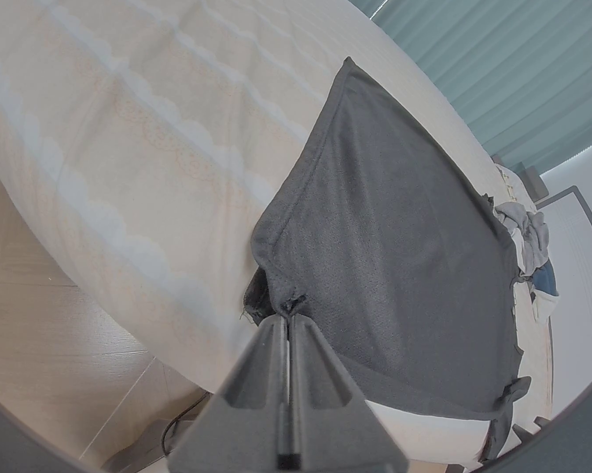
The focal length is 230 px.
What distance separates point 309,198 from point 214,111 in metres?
0.093

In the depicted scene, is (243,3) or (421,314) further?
(243,3)

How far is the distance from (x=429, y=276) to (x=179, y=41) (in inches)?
12.69

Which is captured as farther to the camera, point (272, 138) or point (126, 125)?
point (272, 138)

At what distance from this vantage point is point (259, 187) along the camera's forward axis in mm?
143

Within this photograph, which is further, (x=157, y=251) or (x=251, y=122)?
(x=251, y=122)

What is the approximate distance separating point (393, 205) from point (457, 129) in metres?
0.789

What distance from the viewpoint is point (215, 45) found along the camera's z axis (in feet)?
0.532

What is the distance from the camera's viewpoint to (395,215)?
0.687 feet

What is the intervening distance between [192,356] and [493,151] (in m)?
2.111

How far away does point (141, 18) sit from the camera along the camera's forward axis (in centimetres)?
12.1

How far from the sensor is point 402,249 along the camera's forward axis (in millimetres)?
199

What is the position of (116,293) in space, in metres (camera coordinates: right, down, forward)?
(-0.092, 0.033, 0.099)

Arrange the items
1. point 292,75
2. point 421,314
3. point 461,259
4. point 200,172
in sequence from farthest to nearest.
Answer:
1. point 461,259
2. point 292,75
3. point 421,314
4. point 200,172

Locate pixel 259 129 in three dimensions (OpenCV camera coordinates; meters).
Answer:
(-0.027, -0.080, 0.159)

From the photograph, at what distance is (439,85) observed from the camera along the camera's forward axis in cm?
119.1

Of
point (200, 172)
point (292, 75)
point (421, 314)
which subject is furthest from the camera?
point (292, 75)

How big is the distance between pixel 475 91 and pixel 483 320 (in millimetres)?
1655

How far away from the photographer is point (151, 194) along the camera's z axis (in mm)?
106

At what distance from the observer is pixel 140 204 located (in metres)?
0.102

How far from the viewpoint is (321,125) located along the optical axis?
20.3 centimetres

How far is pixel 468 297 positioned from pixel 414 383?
0.159m

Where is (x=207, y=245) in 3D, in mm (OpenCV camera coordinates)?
(-47, 5, 116)
